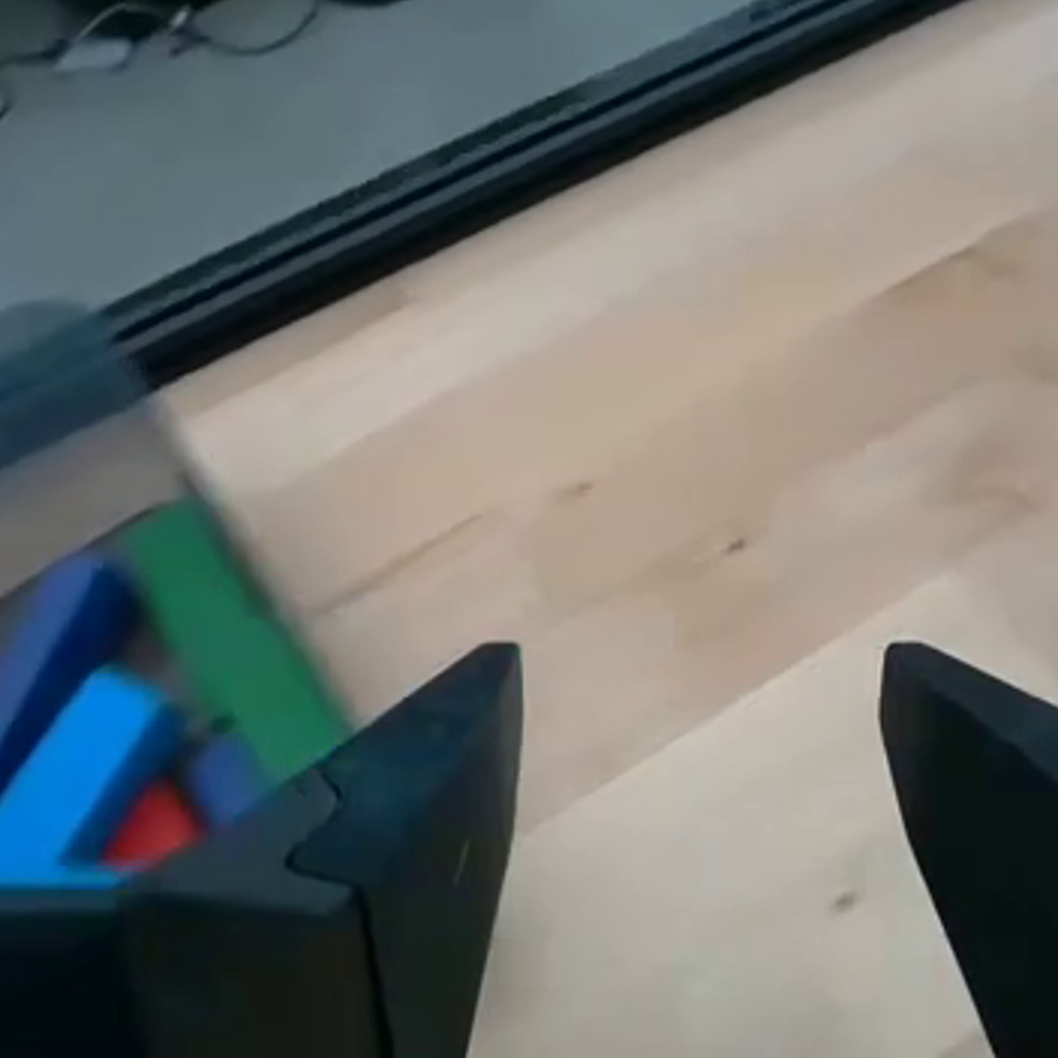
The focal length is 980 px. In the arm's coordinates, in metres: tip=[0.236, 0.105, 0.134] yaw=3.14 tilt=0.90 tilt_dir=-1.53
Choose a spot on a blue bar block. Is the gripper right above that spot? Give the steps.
Blue bar block: at (76, 623)
Spot straight below the gripper: (680, 928)
Gap right in the picture: about -0.165 m
Gap up in the picture: about 0.079 m
Picture right, in the arm's axes = (cos(yaw), sin(yaw)) = (cos(3.14), sin(3.14)) = (-1.000, 0.002)
Picture up, in the arm's axes = (-sin(yaw), cos(yaw)) = (-0.002, -1.000)
Move = gap right * picture right + gap up * picture up = -0.165 * (-1.000, 0.002) + 0.079 * (-0.002, -1.000) = (0.165, -0.079) m
Goal = tip + move = (0.236, 0.105) + (0.165, -0.079) = (0.401, 0.026) m
Distance to move = sqrt(0.165^2 + (-0.079)^2) = 0.183 m
Lined up (within 0.02 m)? 0.183 >= 0.02, so no
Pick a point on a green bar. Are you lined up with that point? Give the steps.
Green bar: at (256, 683)
Spot straight below the gripper: (680, 928)
Gap right in the picture: about -0.107 m
Gap up in the picture: about 0.057 m
Picture right, in the arm's axes = (cos(yaw), sin(yaw)) = (cos(3.14), sin(3.14)) = (-1.000, 0.002)
Picture up, in the arm's axes = (-sin(yaw), cos(yaw)) = (-0.002, -1.000)
Move = gap right * picture right + gap up * picture up = -0.107 * (-1.000, 0.002) + 0.057 * (-0.002, -1.000) = (0.107, -0.057) m
Goal = tip + move = (0.236, 0.105) + (0.107, -0.057) = (0.343, 0.048) m
Distance to move = sqrt(0.107^2 + (-0.057)^2) = 0.121 m
Lined up (within 0.02 m)? 0.121 >= 0.02, so no
